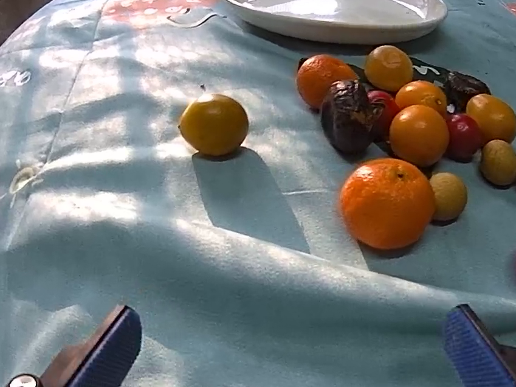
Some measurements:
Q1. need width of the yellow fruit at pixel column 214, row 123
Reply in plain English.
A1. The yellow fruit at pixel column 214, row 123 is approximately 1.6 inches in width.

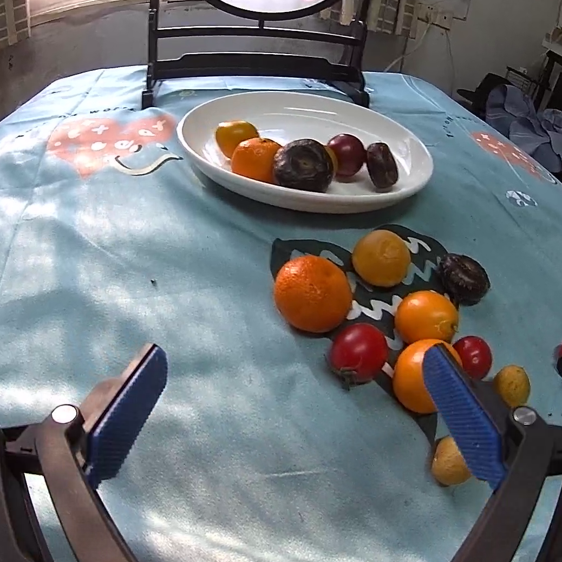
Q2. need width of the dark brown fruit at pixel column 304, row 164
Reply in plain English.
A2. The dark brown fruit at pixel column 304, row 164 is approximately 1.7 inches in width.

